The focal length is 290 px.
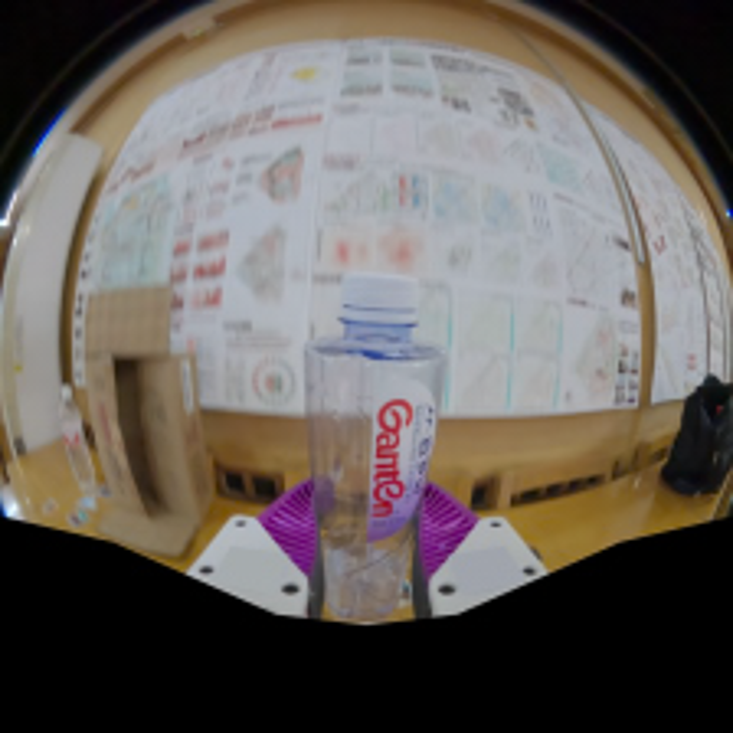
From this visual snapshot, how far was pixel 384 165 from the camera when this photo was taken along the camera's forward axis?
464 millimetres

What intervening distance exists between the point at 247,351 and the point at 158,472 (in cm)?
28.7

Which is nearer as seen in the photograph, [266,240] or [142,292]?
[142,292]

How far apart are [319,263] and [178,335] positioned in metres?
0.333

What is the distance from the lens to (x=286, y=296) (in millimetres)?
487

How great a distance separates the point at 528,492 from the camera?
1.670 feet

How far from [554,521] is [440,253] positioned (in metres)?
0.561

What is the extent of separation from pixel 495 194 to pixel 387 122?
285 millimetres

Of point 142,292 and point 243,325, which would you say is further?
point 243,325

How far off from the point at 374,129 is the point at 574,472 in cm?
89.6

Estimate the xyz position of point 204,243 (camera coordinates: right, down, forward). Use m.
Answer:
(-0.339, -0.254, 0.487)

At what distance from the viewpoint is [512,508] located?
482mm

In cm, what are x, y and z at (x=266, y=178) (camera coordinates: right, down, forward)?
(-20.7, -38.6, 47.0)

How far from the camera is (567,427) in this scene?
1.710 feet

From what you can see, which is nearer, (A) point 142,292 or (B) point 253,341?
(A) point 142,292

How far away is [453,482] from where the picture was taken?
0.503 meters

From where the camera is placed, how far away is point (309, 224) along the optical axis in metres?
0.477

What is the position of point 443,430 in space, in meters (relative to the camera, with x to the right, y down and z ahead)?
(0.147, 0.124, 0.527)

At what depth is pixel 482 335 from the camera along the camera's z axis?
48.7 cm

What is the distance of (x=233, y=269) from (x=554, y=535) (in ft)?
2.564

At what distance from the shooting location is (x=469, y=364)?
0.493 meters
